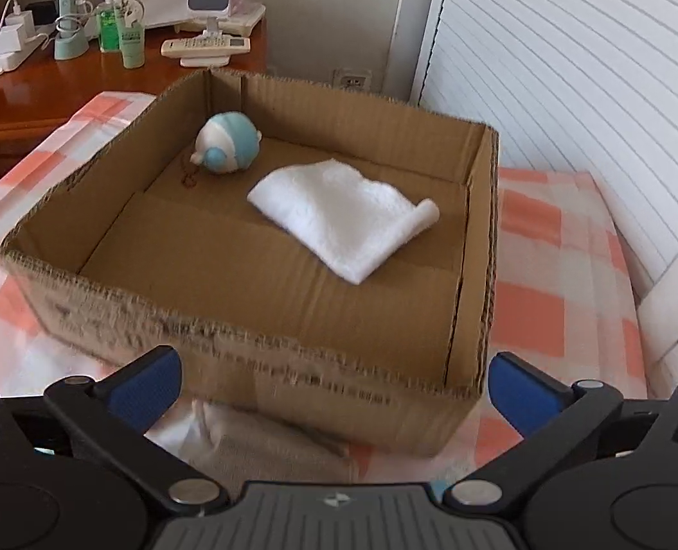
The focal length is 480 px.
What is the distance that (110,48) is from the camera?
24.95 inches

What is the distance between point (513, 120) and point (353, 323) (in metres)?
0.46

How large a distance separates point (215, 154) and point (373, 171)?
129 mm

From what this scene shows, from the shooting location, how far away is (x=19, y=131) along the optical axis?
504 mm

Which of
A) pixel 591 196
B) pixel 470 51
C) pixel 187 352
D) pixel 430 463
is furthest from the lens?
pixel 470 51

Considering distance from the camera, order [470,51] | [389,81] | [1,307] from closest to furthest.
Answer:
1. [1,307]
2. [470,51]
3. [389,81]

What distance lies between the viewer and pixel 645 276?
14.87 inches

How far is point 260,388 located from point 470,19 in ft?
2.33

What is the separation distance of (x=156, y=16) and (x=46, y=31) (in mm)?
211

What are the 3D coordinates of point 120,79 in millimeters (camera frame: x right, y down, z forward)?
(-310, -272, 587)

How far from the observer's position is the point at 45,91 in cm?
55.6

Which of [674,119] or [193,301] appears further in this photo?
[674,119]

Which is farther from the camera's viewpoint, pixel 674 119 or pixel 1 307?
pixel 674 119

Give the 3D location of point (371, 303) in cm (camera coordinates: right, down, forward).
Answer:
(1.9, 1.7, 28.6)

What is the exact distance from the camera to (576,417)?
0.272 feet

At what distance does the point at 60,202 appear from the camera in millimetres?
244

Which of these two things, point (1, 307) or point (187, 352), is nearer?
point (187, 352)

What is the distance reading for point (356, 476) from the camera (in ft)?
0.75

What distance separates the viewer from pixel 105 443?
0.07m

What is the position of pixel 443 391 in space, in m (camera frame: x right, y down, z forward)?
(0.041, 0.047, 0.185)

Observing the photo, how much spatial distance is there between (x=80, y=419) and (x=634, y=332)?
36.1cm

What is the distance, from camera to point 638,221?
1.259 feet

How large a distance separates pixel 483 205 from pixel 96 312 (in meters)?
0.24
